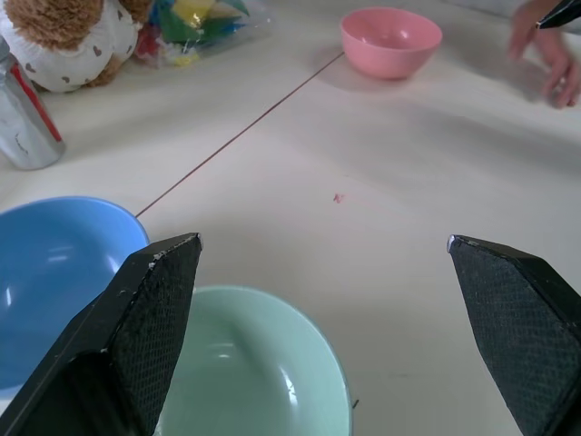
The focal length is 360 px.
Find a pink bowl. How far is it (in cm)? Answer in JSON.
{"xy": [391, 40], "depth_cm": 46.5}
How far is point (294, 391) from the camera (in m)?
0.200
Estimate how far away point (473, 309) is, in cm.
9.0
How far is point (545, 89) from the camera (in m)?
0.415
